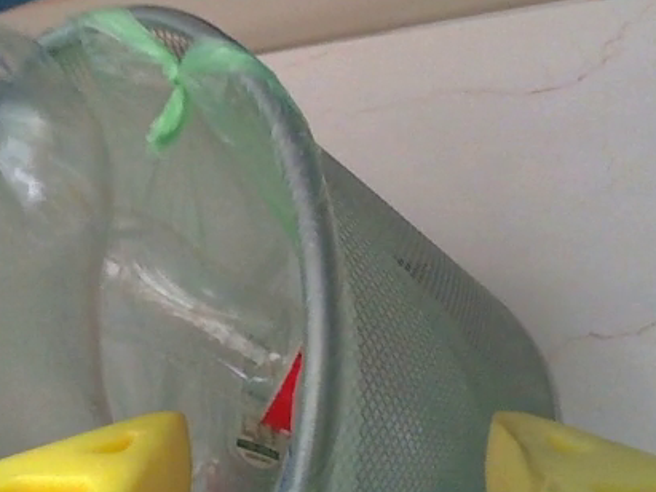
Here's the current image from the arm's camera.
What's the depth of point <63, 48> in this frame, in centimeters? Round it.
23 cm.
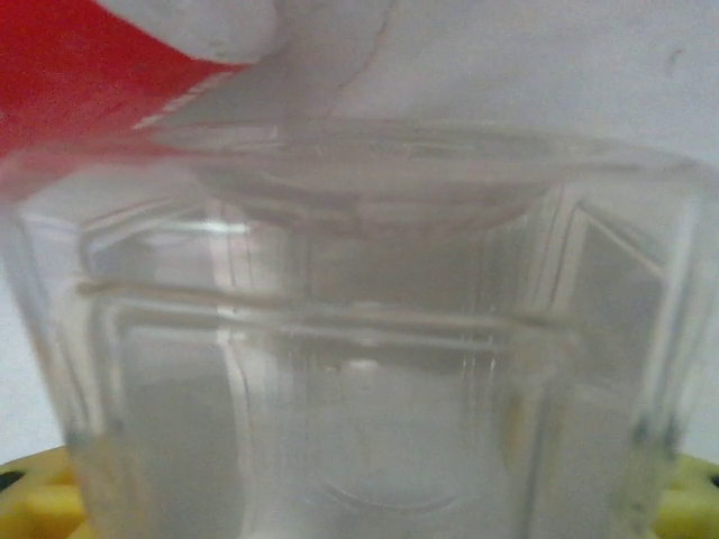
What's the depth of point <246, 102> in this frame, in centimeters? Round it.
8 cm.
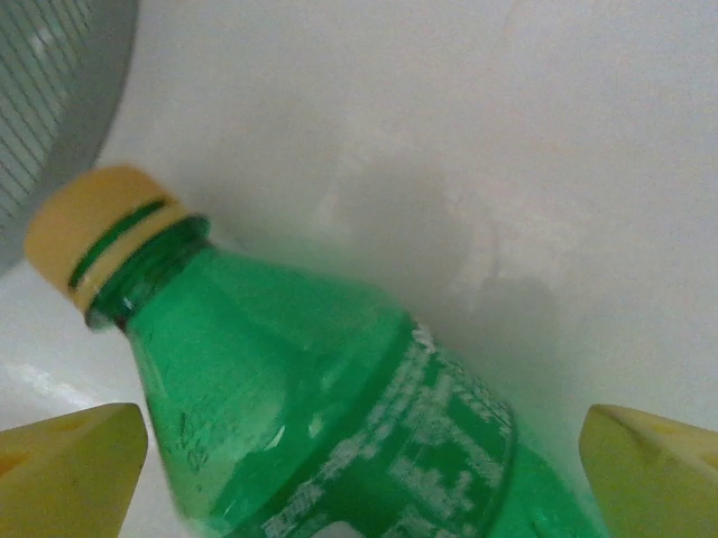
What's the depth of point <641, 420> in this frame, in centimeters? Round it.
8 cm.
